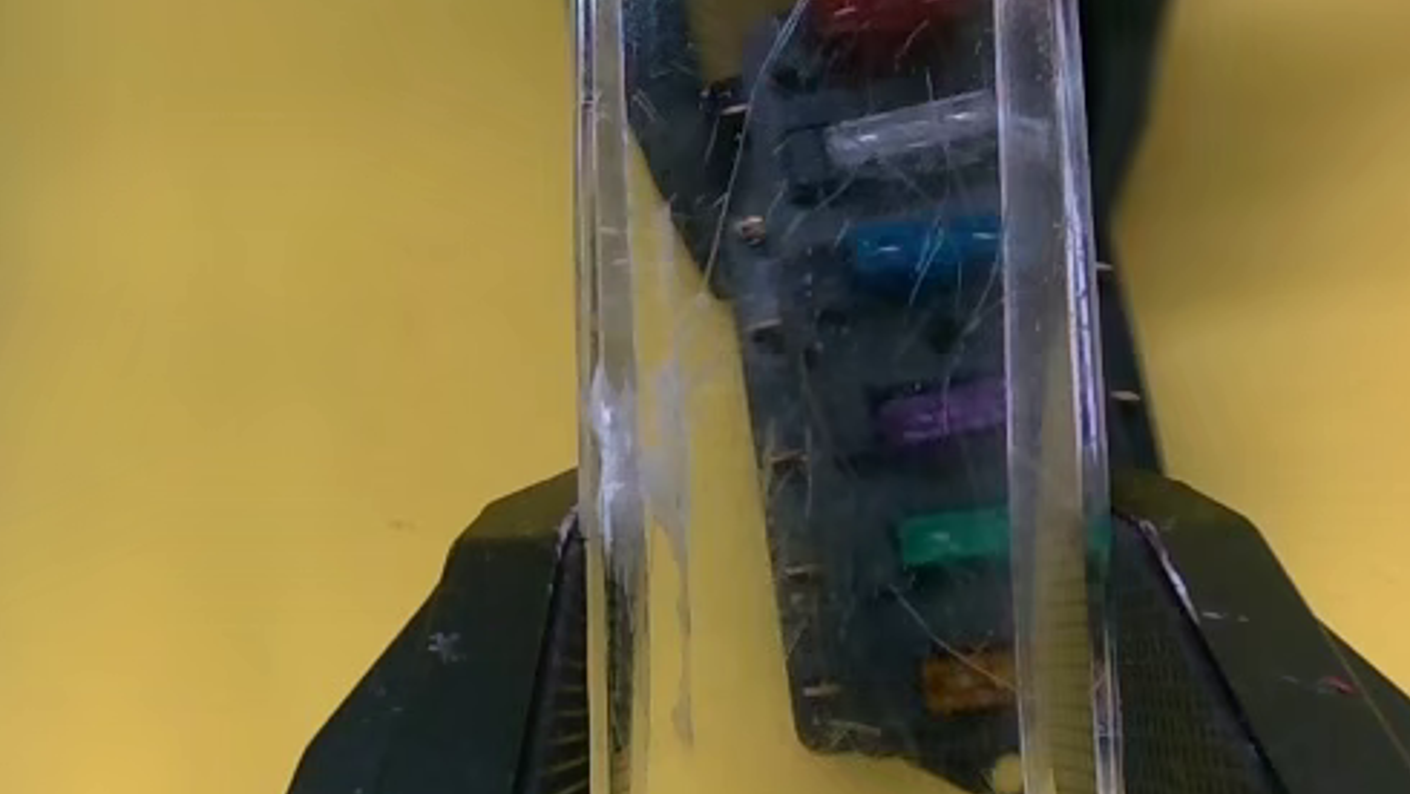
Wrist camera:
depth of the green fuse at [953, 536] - 10 cm
